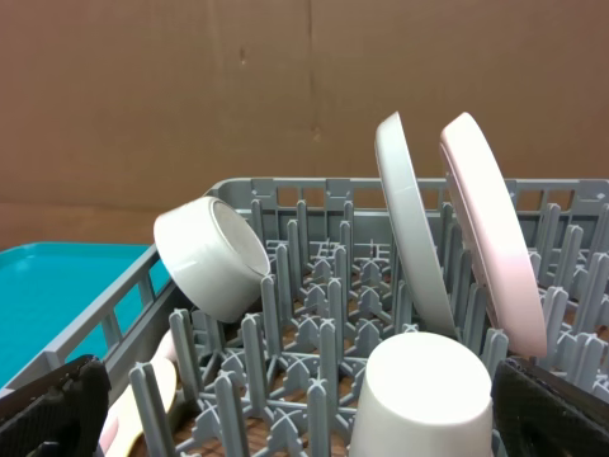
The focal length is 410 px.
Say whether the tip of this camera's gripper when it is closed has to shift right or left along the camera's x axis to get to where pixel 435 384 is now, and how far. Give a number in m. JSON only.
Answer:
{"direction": "right", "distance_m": 0.060}

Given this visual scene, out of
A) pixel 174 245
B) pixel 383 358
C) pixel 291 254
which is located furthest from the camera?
pixel 291 254

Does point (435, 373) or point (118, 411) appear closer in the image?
point (435, 373)

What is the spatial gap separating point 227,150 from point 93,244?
9.42 inches

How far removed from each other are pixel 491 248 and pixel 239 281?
0.618ft

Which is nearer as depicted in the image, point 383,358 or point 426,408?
point 426,408

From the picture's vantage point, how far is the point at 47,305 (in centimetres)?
45.8

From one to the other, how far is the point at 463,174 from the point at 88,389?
0.234 metres

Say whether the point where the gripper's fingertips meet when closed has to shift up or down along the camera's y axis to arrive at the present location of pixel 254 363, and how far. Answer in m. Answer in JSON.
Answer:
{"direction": "down", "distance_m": 0.059}

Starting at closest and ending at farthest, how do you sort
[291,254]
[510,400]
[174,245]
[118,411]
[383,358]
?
[510,400] → [383,358] → [118,411] → [174,245] → [291,254]

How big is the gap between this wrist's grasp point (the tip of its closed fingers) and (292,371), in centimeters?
23.5

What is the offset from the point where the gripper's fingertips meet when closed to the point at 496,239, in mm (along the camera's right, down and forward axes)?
(114, -28, 147)

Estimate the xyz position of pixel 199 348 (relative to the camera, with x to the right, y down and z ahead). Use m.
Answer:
(-0.092, 0.105, 0.359)

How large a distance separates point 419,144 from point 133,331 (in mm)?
433

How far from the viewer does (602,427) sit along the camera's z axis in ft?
0.208

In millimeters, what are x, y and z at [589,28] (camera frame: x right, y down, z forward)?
(329, -231, 474)

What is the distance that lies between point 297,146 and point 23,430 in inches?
22.48

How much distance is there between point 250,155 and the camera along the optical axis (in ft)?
2.099

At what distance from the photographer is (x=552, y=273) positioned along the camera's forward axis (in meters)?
0.449

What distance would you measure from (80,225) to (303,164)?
15.27 inches

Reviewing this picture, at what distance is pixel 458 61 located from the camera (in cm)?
51.9

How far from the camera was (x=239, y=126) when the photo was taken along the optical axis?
0.625m

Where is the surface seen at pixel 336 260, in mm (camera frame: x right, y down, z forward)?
(33, 33, 423)

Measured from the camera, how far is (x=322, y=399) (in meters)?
0.214

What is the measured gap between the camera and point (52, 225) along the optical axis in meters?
0.685

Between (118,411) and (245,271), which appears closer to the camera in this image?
(118,411)

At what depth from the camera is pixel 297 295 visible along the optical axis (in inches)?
17.23
